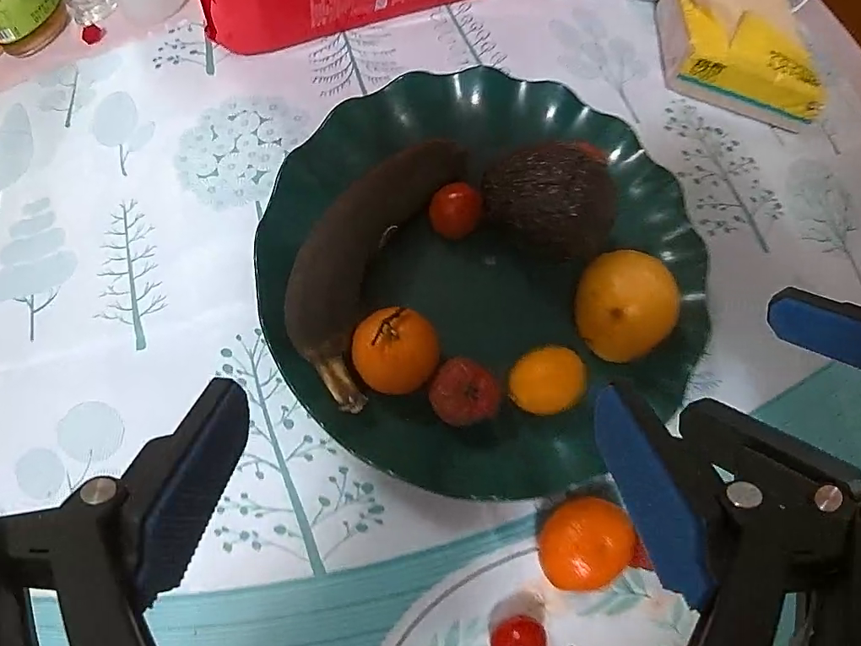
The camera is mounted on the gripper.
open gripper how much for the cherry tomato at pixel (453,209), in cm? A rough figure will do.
About 3 centimetres.

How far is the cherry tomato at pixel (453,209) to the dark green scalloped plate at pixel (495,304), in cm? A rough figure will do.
About 5 centimetres.

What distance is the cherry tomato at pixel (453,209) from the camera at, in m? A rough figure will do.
About 0.26 metres.

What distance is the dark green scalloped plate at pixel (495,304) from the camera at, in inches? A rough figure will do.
About 10 inches.

